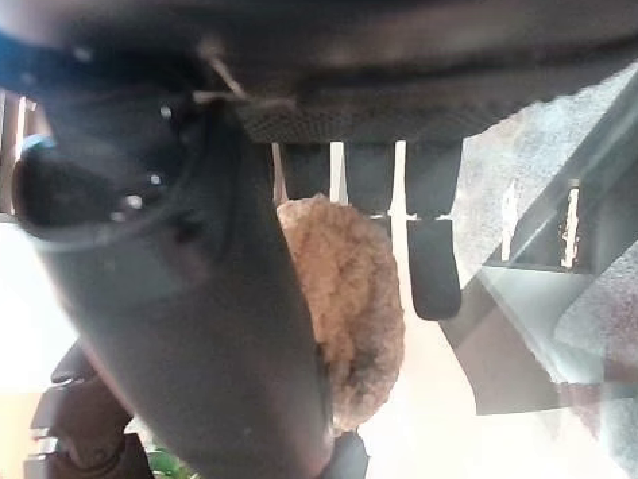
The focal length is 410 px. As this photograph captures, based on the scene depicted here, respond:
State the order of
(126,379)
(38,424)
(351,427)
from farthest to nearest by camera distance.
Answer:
1. (38,424)
2. (351,427)
3. (126,379)

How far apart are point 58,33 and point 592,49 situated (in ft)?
0.22

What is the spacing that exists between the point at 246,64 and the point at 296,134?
0.079 ft

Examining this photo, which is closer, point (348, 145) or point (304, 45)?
point (304, 45)

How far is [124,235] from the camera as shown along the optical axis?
57 millimetres

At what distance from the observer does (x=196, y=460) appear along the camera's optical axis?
0.277ft

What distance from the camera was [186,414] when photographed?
0.252 ft

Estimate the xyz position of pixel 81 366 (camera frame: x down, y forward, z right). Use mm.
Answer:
(53, 170, -98)

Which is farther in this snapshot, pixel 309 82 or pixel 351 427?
pixel 351 427

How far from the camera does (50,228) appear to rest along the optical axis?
0.191 ft

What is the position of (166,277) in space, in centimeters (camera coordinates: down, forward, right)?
(0.6, 6.0, -2.2)

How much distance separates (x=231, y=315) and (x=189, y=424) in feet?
0.09

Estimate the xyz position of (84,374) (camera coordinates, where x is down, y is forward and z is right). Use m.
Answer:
(0.056, 0.168, -0.096)

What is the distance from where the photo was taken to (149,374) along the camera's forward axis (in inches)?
2.76

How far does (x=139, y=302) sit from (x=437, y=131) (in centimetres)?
6.0

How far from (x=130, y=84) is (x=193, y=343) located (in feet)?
0.13

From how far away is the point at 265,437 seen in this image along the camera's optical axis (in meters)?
0.08

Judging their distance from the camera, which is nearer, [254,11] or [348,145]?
[254,11]

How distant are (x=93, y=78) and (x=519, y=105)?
0.06 metres

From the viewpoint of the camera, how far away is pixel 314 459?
9.2cm

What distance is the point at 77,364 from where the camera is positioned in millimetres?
169

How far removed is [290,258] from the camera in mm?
77

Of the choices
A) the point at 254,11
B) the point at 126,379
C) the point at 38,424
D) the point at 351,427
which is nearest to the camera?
the point at 254,11
